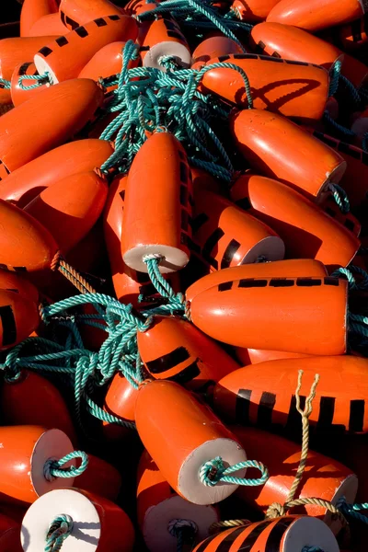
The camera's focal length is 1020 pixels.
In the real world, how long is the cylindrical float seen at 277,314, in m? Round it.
Roughly 0.3 metres.
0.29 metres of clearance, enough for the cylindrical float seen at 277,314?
Yes.
